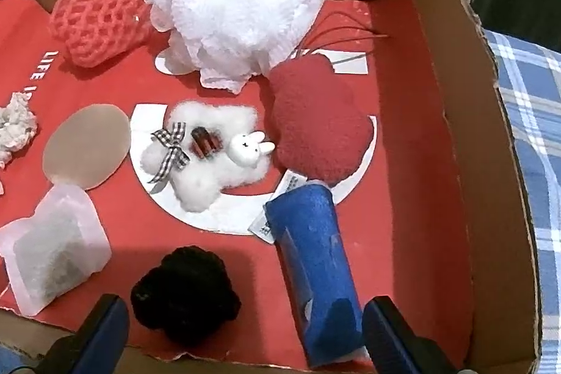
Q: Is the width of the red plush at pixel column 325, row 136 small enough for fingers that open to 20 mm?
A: no
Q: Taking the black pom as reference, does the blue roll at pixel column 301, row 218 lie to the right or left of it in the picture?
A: right
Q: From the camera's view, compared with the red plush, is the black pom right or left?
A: left
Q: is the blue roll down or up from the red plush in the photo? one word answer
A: down
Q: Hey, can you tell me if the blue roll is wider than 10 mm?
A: yes
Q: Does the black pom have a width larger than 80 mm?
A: no
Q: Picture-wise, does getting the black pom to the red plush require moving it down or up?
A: up
